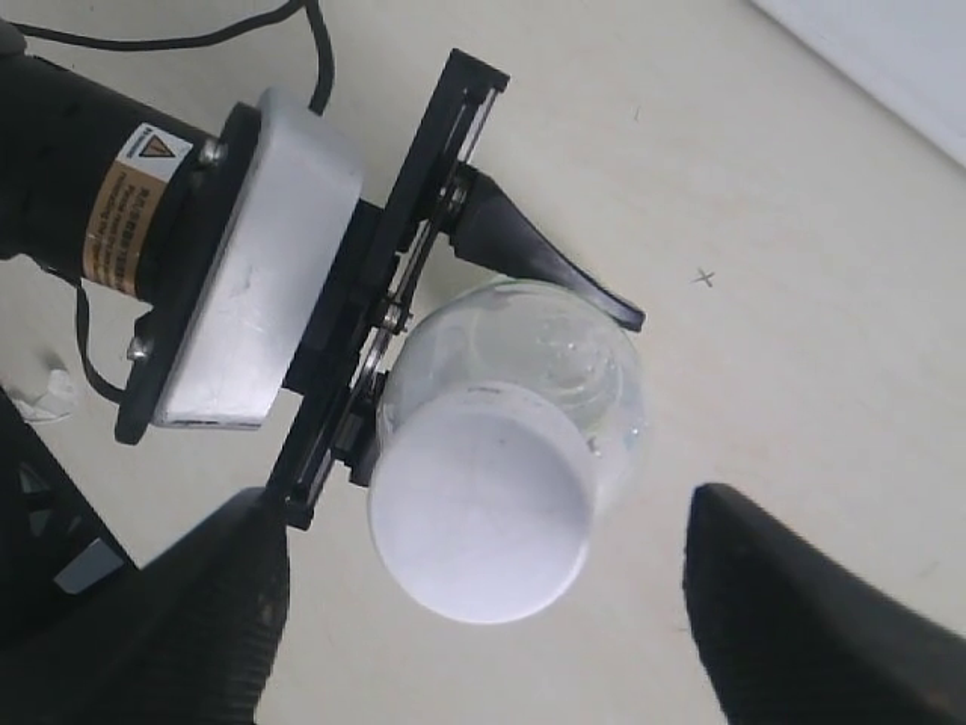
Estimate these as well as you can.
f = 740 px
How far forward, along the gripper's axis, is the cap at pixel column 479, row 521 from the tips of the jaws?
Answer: Roughly 7 millimeters.
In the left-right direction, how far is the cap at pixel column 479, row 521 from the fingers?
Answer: 2 millimeters left.
